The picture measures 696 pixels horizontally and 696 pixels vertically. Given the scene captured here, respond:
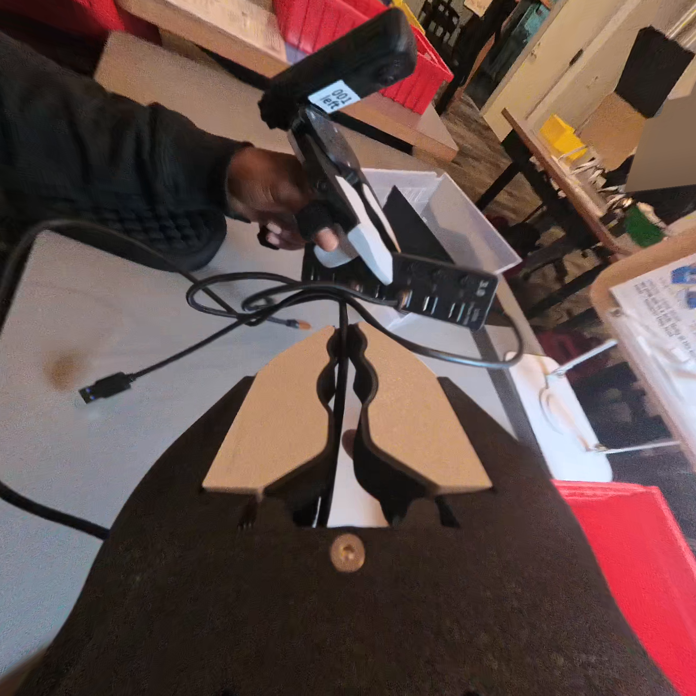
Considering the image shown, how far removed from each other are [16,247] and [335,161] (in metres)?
0.29

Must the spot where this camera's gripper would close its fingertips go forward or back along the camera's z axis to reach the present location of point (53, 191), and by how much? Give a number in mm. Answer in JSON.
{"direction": "forward", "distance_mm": 124}

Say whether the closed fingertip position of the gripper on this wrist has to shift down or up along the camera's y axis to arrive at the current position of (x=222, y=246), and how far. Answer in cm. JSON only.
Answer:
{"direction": "up", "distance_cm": 11.6}

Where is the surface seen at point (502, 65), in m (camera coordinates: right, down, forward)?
(2.408, -4.395, 4.548)

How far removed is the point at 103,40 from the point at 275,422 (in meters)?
0.77

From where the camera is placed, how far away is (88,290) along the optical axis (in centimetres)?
26.7

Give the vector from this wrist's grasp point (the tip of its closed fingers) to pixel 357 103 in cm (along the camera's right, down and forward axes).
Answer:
(2.1, -52.3, 49.1)

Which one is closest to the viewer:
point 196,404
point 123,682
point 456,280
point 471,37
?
point 123,682

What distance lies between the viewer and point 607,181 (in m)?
1.78

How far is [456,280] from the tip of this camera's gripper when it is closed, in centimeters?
13.9

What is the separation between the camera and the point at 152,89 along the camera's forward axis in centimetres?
44.0

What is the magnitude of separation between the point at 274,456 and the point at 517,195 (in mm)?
4474

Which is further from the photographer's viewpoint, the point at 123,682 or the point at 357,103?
the point at 357,103

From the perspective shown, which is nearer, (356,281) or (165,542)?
(165,542)

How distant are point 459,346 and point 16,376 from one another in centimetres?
50.0

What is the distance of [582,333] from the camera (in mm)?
1771

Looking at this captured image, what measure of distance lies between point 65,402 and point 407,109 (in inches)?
36.82

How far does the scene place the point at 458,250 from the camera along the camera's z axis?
55.7cm

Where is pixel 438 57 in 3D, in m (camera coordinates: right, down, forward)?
(0.239, -0.770, 0.775)

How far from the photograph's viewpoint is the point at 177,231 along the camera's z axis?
0.32 metres

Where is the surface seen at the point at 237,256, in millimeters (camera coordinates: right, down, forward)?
(-137, -113, 361)

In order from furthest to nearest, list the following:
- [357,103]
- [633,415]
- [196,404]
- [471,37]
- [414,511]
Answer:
[471,37] > [633,415] > [357,103] > [196,404] > [414,511]

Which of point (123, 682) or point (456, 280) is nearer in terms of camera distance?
point (123, 682)

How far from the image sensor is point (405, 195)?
19.74 inches

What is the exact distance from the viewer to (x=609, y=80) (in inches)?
146.04

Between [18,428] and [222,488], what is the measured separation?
249 mm

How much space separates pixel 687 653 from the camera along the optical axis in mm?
296
